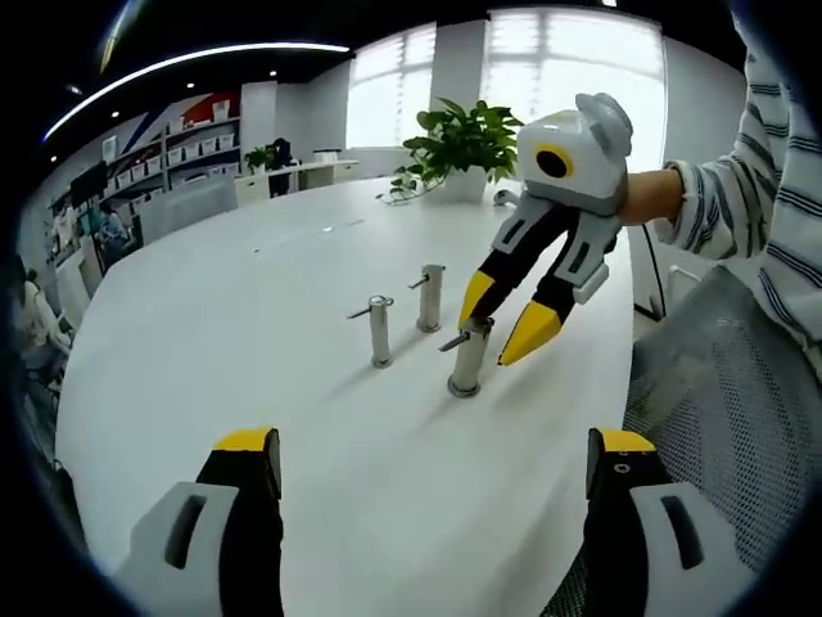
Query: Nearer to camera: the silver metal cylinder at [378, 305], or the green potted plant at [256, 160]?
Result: the silver metal cylinder
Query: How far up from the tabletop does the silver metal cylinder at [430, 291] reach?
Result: 7 cm
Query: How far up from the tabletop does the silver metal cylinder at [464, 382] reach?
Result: 6 cm
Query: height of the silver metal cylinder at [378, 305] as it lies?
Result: 6 cm
